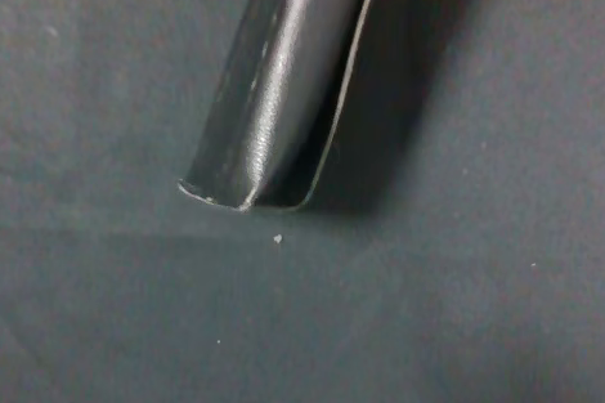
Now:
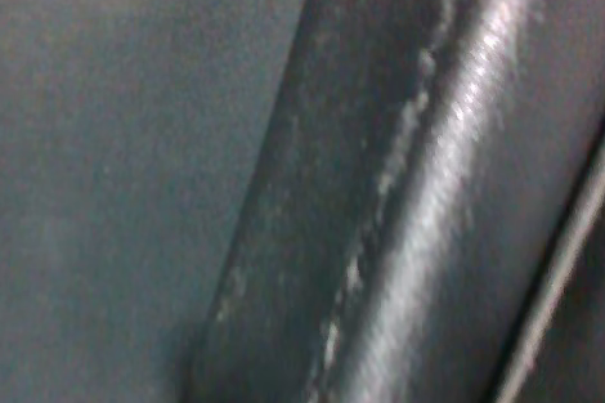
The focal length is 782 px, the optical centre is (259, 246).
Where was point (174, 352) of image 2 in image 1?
[196, 160]
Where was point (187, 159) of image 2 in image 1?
[210, 42]
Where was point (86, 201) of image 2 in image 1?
[152, 66]
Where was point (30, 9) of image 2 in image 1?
out of view
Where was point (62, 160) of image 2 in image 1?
[140, 42]
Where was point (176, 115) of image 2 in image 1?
[206, 17]
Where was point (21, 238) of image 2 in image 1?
[112, 87]
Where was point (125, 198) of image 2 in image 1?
[174, 65]
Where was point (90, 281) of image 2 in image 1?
[150, 114]
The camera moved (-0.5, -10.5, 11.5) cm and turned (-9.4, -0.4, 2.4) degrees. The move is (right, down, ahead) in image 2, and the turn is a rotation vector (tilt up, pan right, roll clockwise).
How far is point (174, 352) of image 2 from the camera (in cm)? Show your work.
In image 1: (196, 160)
Lens distortion: small
With the camera's turn undone = (196, 160) rotated by (9.4, 0.4, -2.4) degrees = (193, 29)
Disparity in y = 29 − 352 = -323 px
Pixels from centre = 29 − 246 = -217 px
Depth = (focal length × move down − pixels from centre × move ahead) / disparity = (782 × (-10.5) − (-217) × 11.5) / (-323) = (-8211 − (-2495.5)) / (-323) = -5715.5 / (-323) = 17.7 cm
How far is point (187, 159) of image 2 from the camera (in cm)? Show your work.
In image 1: (210, 42)
Lens distortion: small
With the camera's turn undone = (210, 42) rotated by (9.4, 0.4, -2.4) degrees = (201, -100)
Disparity in y = -100 − 159 = -259 px
Pixels from centre = -100 − 246 = -346 px
Depth = (focal length × move down − pixels from centre × move ahead) / disparity = (782 × (-10.5) − (-346) × 11.5) / (-259) = (-8211 − (-3979)) / (-259) = -4232 / (-259) = 16.3 cm
